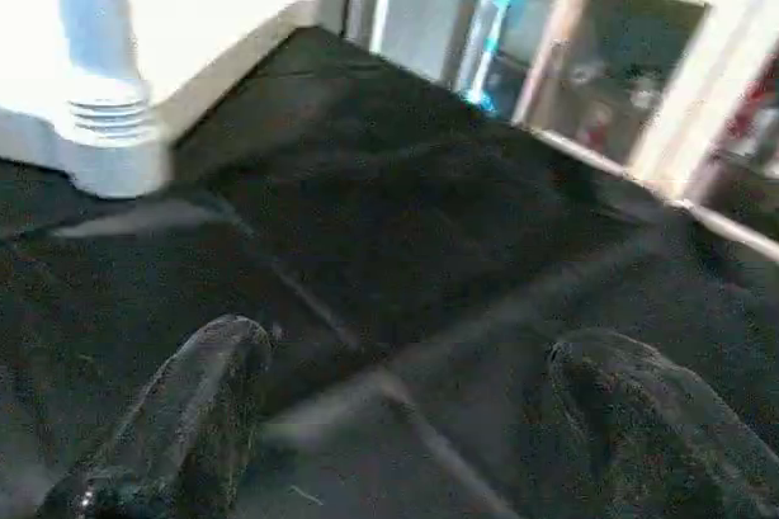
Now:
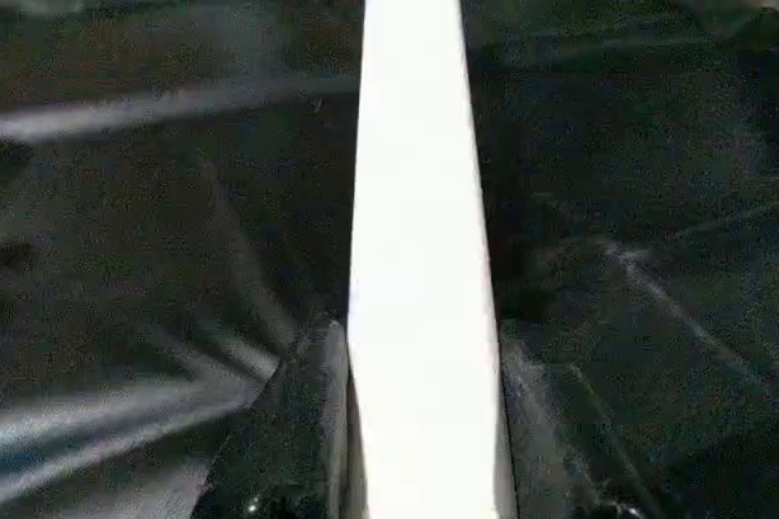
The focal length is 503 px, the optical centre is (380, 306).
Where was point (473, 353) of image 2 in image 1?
out of view
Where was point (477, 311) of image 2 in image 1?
out of view
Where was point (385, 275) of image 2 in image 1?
out of view
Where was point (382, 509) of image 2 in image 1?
out of view
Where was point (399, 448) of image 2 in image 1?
out of view
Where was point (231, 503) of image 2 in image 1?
on the gripper
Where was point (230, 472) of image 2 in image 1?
on the gripper
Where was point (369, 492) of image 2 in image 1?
out of view
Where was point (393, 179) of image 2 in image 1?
out of view
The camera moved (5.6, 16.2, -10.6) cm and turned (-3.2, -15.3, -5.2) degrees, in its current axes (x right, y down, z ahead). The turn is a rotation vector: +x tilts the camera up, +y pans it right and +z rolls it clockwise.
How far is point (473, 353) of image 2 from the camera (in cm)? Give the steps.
Same point in image 1: out of view, so can't triangulate
Depth ≈ 10.0 cm
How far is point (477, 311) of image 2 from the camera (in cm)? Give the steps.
Same point in image 1: out of view, so can't triangulate
Depth ≈ 10.4 cm
